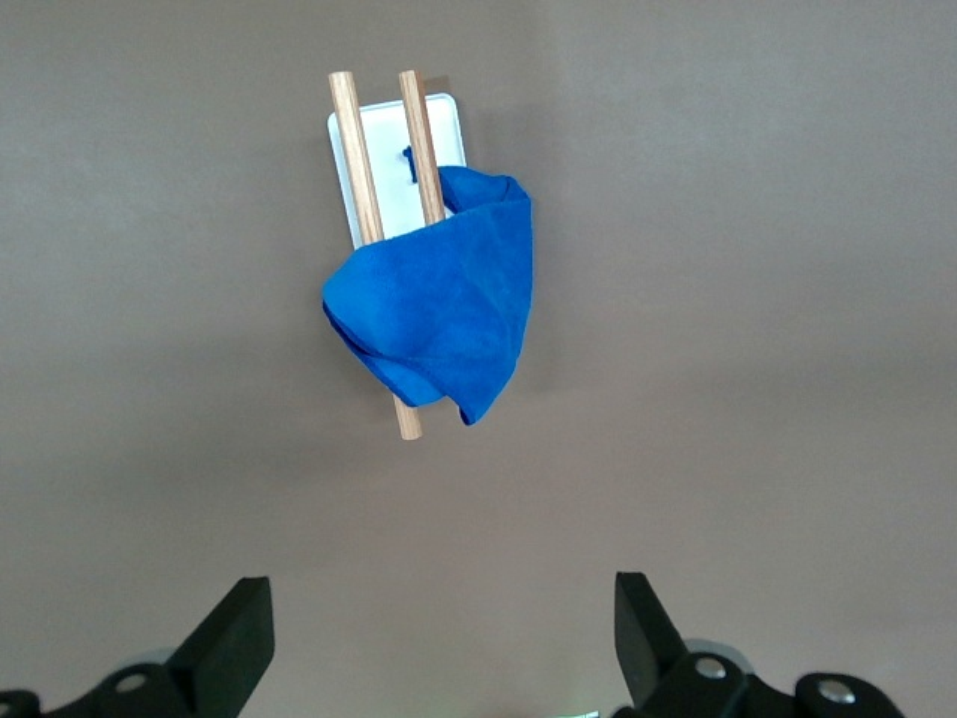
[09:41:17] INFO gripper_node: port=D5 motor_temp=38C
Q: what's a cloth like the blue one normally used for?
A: wiping and drying things
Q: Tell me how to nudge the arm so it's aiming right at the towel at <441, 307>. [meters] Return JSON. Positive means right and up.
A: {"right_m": -0.018, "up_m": 0.081}
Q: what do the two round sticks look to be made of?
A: They look like they're made of light-coloured wood.
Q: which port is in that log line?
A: The port is D5.
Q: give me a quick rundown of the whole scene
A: A blue cloth is draped over two round rods and a white, flat, rounded-corner object on a plain greyish-beige surface. Two black gripper fingers come in from the bottom left and bottom right, and they aren't holding anything.
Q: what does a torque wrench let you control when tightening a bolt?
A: how much torque is applied
